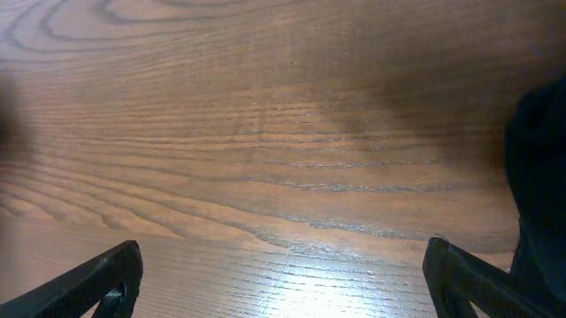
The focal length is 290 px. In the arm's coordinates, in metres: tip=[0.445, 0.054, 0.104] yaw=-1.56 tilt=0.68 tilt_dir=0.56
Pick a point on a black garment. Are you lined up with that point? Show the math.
Black garment: pixel (550, 185)
Spot straight below the gripper: (344, 230)
Offset right in the picture ~ 0.103 m
Offset up in the picture ~ 0.028 m
Picture right, in the arm's axes = (cos(yaw), sin(yaw)) = (cos(-1.56), sin(-1.56)) = (0.011, -1.000)
Picture up, in the arm's axes = (-sin(yaw), cos(yaw)) = (1.000, 0.011)
Move = offset right * picture right + offset up * picture up = 0.103 * (0.011, -1.000) + 0.028 * (1.000, 0.011) = (0.029, -0.103) m
New position = tip + move = (0.445, 0.054) + (0.029, -0.103) = (0.474, -0.049) m
Distance to move = sqrt(0.029**2 + (-0.103)**2) = 0.107 m
Lined up (within 0.02 m)? 0.107 >= 0.02, so no
